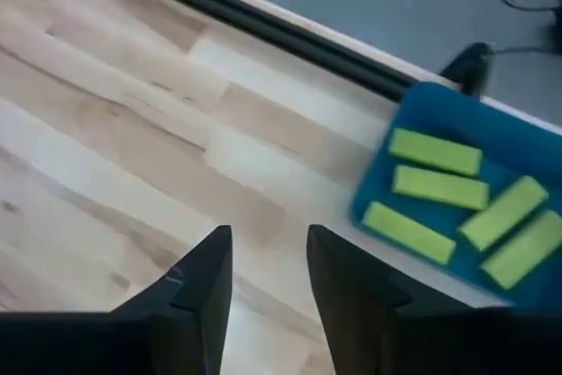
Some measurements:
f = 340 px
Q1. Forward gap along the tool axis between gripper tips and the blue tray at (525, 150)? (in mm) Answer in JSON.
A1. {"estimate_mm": 165}

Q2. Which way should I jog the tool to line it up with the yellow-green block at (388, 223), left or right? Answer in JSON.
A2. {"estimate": "right"}

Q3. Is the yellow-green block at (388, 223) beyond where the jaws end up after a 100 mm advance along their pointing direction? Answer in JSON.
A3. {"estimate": true}

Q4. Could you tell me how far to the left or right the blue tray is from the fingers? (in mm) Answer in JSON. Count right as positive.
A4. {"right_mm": 213}

